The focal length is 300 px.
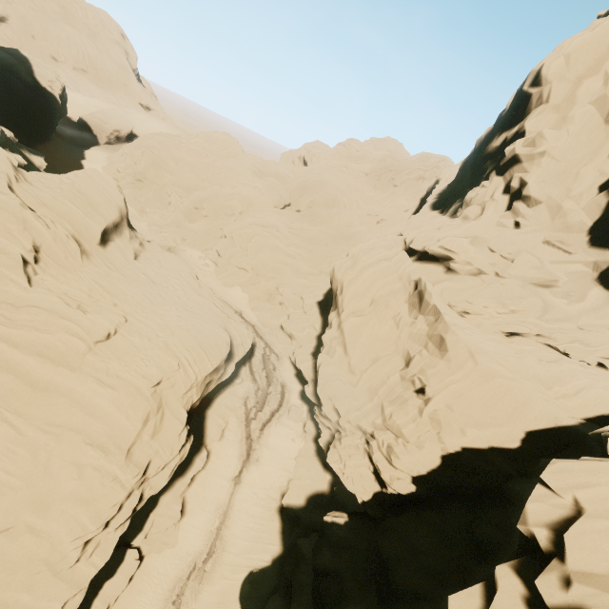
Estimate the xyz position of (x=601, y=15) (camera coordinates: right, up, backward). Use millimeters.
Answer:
(17105, 16612, -17516)

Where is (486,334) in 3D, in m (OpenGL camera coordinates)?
(11.58, -1.90, -19.34)

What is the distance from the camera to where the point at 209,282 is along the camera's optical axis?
4194 cm

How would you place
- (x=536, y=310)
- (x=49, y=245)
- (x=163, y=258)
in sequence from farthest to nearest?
(x=163, y=258) → (x=536, y=310) → (x=49, y=245)

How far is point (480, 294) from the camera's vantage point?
2031cm

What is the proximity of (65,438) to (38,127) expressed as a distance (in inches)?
2419

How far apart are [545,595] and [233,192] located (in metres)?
48.0

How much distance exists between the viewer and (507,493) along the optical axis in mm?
13609

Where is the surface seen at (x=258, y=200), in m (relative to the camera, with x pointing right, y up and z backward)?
(-6.94, 15.68, -45.81)

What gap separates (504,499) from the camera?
44.8ft

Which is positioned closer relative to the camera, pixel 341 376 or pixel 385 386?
pixel 385 386

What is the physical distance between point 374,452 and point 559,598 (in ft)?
39.0

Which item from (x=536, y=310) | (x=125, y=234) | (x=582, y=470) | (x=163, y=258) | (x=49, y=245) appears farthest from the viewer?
(x=163, y=258)

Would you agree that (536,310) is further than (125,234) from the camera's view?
No

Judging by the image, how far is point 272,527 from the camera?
22.6 m

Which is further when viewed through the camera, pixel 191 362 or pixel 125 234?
pixel 125 234

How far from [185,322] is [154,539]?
14480 millimetres

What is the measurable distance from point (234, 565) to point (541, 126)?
33.8 metres

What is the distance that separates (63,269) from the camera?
19406 millimetres

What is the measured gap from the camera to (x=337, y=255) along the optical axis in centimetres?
4069

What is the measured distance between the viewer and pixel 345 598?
1497 cm

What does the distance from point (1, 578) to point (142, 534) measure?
7779 mm

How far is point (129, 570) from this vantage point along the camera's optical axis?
18.4m
